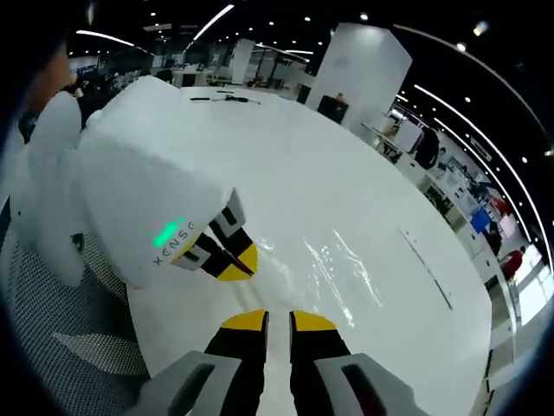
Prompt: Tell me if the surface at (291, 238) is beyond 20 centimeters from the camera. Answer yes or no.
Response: Yes.

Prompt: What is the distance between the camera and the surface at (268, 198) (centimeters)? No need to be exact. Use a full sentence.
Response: The z-distance from the camera to the surface at (268, 198) is 34 centimeters.

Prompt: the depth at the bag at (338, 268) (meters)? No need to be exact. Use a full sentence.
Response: Looking through the camera, the bag at (338, 268) is about 0.28 meters away.

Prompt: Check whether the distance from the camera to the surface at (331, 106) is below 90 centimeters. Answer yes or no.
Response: No.

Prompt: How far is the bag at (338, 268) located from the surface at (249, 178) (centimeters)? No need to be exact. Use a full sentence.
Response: The segment joining the bag at (338, 268) and the surface at (249, 178) has a length of 24 centimeters.

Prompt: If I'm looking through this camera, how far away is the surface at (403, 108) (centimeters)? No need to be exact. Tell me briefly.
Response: The surface at (403, 108) sits 373 centimeters from the camera.

